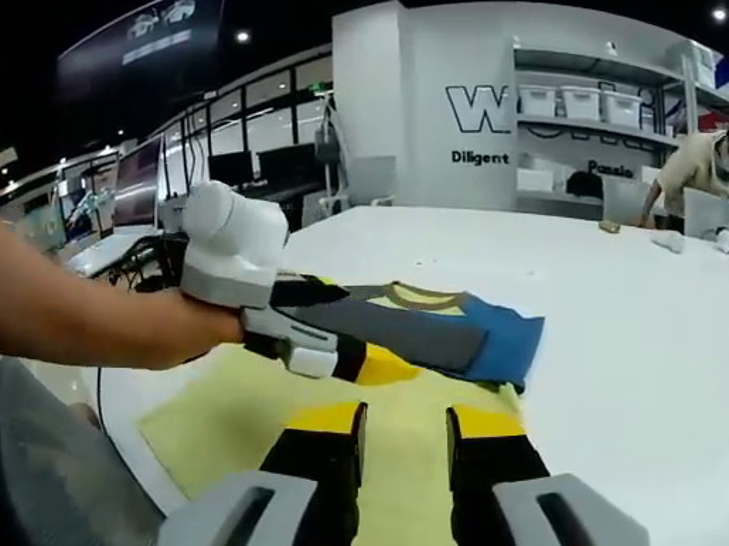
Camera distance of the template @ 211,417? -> Looks like 26.2 cm.
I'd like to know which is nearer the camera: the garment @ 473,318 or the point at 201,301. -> The point at 201,301 sits closer.
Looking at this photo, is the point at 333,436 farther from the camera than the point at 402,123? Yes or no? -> no
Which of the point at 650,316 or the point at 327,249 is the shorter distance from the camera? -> I'd say the point at 650,316.
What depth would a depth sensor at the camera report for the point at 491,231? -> Approximately 79.0 cm.
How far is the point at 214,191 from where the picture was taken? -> Close to 15.8 cm.
